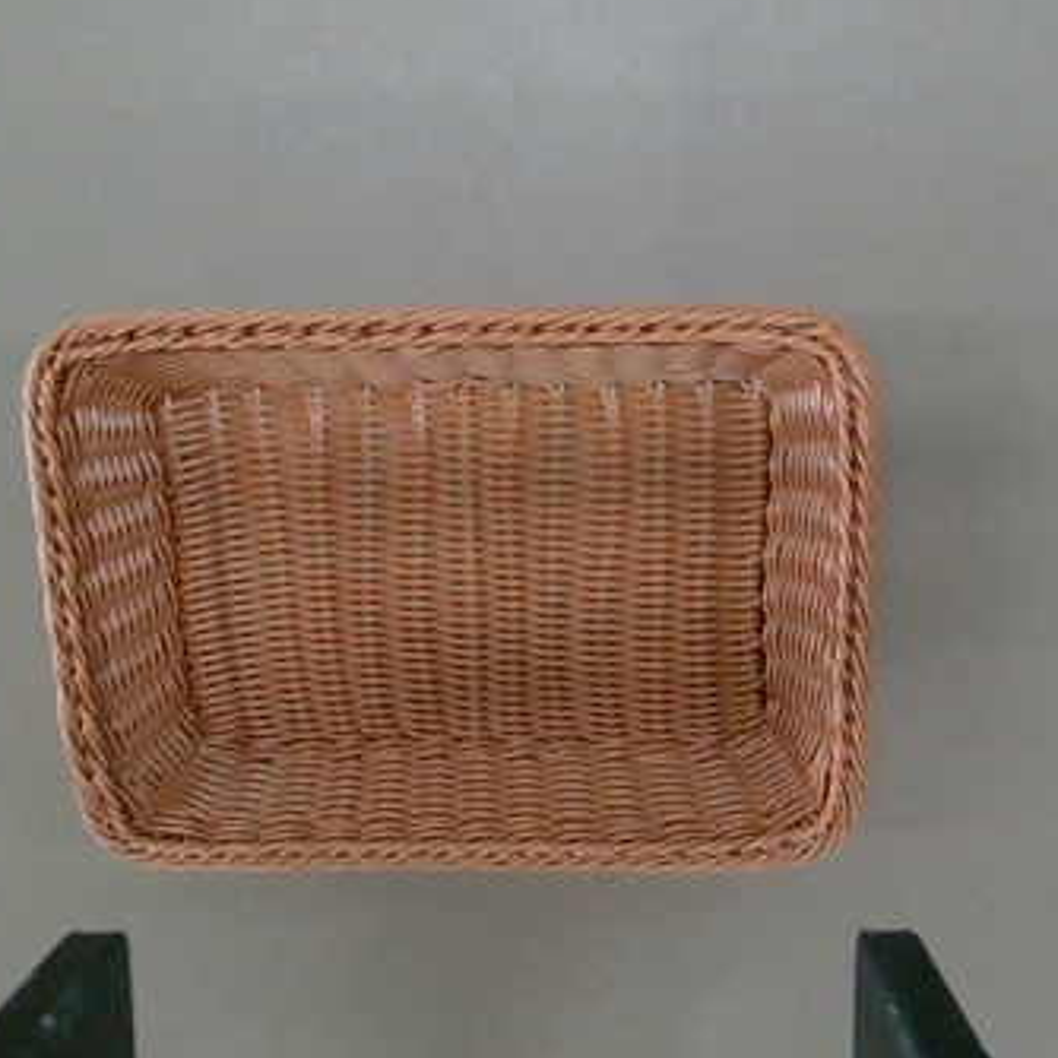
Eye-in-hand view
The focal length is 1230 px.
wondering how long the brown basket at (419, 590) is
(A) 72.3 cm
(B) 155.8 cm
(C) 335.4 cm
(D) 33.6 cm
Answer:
D
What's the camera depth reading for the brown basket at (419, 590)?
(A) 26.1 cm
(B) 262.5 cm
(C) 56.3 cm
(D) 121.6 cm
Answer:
C
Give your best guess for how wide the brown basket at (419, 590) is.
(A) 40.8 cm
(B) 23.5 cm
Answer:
B
